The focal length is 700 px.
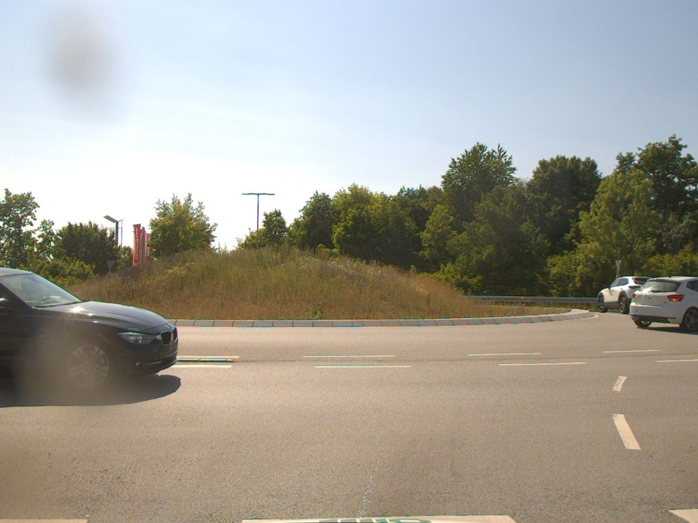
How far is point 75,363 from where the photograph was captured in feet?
26.9

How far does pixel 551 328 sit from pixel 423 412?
1172 cm

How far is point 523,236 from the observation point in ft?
184

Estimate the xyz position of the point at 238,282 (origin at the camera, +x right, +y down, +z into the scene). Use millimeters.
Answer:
(-4261, 778, 27037)

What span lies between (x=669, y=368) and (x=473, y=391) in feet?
13.2

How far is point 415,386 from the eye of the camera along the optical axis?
347 inches

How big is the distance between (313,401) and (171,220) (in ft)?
233

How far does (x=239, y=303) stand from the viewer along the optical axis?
24.0m

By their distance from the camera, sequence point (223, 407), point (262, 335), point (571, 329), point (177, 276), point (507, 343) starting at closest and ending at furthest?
point (223, 407)
point (507, 343)
point (262, 335)
point (571, 329)
point (177, 276)

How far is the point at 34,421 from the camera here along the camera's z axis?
265 inches

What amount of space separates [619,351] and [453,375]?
4.98 m

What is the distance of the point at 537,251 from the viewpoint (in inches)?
2208

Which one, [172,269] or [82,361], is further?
[172,269]

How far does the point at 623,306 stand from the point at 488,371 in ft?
36.1

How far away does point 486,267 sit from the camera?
2128 inches

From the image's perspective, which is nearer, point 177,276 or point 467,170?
point 177,276

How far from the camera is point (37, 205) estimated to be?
60.5 meters

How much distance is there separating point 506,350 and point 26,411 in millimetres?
8610

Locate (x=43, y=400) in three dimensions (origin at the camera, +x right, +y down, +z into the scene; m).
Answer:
(-3.45, 1.49, 7.90)

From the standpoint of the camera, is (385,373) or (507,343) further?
(507,343)

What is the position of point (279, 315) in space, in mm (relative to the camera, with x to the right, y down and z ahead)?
(-2198, 1642, 22333)

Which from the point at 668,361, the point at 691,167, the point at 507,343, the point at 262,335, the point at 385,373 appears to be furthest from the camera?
the point at 691,167

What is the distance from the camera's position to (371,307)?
24.1 metres
